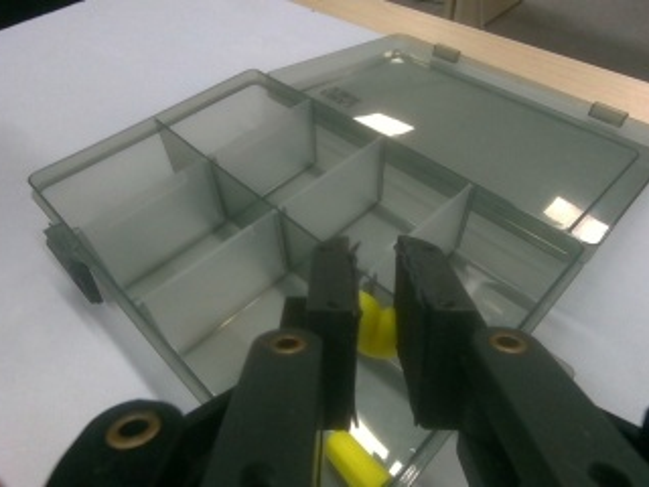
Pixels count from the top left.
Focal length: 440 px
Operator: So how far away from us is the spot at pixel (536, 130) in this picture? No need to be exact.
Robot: Depth: 26 cm.
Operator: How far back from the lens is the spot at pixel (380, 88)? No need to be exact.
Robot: Roughly 30 cm.
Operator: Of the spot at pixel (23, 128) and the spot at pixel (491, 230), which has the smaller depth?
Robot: The spot at pixel (491, 230) sits closer.
